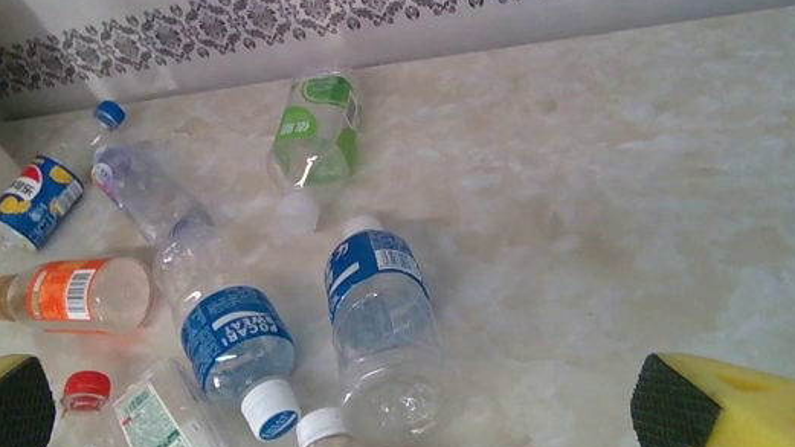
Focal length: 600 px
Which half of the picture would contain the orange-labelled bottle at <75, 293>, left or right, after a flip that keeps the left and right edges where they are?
Left.
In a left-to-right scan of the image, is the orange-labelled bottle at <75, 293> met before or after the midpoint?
Before.
